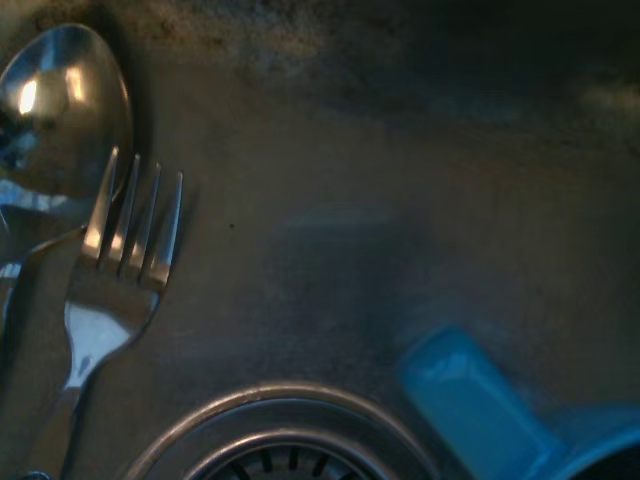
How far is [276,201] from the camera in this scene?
0.644ft

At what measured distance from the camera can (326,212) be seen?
0.197 m

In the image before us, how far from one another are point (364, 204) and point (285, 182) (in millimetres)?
27

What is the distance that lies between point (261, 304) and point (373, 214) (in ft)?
0.154

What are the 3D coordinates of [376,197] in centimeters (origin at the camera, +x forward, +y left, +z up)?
(19.8, -1.6, 1.5)

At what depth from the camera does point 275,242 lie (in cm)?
19.5

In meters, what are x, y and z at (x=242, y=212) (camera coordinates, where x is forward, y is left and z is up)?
(0.195, 0.028, 0.010)

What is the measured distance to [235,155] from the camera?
197mm

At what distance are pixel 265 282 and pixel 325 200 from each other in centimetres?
3.3

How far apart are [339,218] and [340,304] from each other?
0.028m

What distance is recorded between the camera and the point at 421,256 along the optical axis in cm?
19.7

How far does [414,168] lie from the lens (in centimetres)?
20.0

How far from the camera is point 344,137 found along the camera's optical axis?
0.653 feet

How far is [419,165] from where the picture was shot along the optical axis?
20.0 cm

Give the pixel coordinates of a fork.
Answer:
(114, 290)
